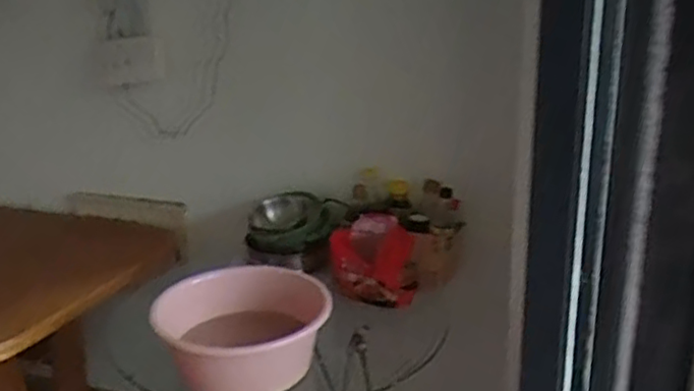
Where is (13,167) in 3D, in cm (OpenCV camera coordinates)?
(-96.8, -8.1, 196.5)

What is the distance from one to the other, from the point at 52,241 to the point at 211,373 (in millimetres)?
904

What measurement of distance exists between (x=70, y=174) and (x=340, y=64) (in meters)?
0.928

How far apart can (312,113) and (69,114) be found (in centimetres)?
71.9

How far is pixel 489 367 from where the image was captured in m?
1.444

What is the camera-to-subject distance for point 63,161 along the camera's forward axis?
195.3cm

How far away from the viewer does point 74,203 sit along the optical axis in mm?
2012

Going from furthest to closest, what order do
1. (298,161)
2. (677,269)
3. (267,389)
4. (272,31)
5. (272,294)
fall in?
(298,161), (272,31), (272,294), (267,389), (677,269)

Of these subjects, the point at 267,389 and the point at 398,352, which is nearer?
the point at 267,389

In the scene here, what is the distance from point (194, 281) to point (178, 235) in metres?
0.608

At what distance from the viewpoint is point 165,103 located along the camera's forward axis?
1.779 meters

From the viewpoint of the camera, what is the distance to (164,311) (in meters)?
1.325

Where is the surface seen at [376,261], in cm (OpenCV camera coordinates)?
(6.5, 14.7, 151.8)

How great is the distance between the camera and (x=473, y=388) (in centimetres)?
152.8

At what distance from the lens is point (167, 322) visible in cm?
133.0

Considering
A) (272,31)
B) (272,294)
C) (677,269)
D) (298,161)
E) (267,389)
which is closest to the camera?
(677,269)

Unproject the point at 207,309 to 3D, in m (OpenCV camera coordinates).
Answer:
(-0.281, 0.228, 1.360)

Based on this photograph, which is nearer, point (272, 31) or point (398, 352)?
point (398, 352)

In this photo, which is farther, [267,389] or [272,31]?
[272,31]

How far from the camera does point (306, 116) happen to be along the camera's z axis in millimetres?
1675

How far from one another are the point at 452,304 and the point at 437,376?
8.31 inches

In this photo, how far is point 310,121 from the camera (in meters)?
1.681

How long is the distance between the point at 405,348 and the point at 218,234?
70.3 centimetres
